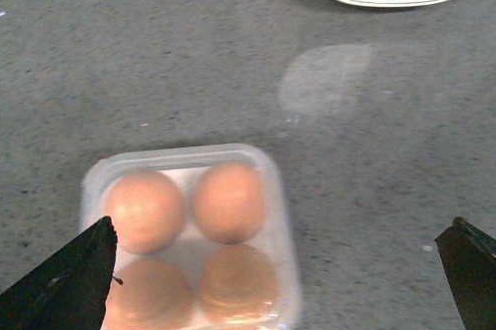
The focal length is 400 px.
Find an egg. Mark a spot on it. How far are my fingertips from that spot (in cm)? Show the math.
Where the fingertips would meet: pixel (276, 232), depth ≈ 10.2 cm
Egg: pixel (146, 201), depth ≈ 19.3 cm
Ahead = object depth − fingertip depth = 19.3 − 10.2 = 9.1 cm
Right of the fingertips ≈ -5.5 cm
Down from the fingertips ≈ 0.4 cm
Distance = √(ahead² + right² + down²) = √(9.1² + (-5.5)² + 0.4²) = 10.6 cm
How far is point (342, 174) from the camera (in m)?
0.28
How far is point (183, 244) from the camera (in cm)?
19.7
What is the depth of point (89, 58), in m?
0.30
